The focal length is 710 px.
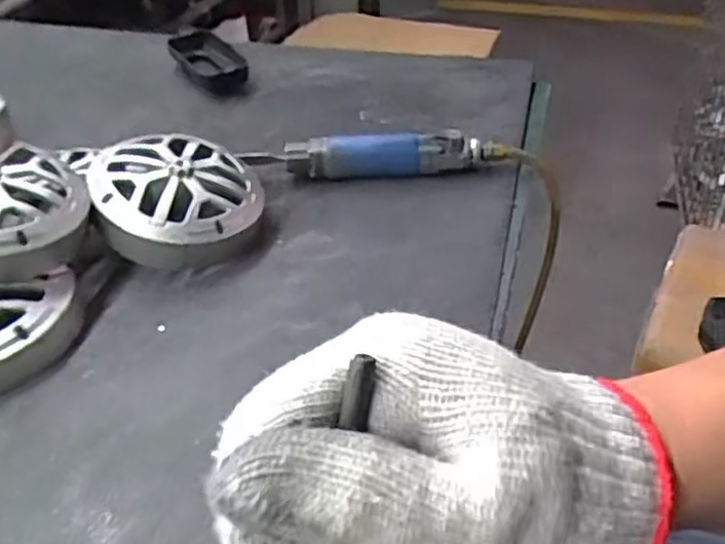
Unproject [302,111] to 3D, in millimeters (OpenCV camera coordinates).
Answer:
(-56, -149, 659)

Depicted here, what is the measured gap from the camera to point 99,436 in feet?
1.265

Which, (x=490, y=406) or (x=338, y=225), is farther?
(x=338, y=225)

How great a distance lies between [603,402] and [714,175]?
55.10 inches

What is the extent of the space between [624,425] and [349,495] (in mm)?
96

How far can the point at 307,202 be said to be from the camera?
0.545m

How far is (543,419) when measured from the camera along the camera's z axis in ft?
0.612

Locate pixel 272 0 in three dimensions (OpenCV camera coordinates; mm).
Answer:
(-225, -679, 1779)

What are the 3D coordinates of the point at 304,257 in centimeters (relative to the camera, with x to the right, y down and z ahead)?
(-4.1, -1.1, 50.2)

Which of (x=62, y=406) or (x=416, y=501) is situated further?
(x=62, y=406)

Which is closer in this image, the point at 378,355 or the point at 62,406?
the point at 378,355

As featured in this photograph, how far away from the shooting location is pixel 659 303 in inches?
23.68

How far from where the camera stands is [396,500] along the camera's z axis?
167mm

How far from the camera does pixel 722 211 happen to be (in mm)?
1376

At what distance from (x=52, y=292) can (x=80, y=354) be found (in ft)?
0.139

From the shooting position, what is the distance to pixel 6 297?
0.425 metres

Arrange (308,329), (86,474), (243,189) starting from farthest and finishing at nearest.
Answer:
1. (243,189)
2. (308,329)
3. (86,474)

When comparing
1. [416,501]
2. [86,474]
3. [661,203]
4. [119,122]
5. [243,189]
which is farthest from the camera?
[661,203]

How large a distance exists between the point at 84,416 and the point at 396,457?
27.8cm

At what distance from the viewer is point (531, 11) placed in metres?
2.572

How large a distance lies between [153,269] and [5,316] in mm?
97

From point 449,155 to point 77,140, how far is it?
1.143 feet

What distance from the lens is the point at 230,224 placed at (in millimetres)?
480
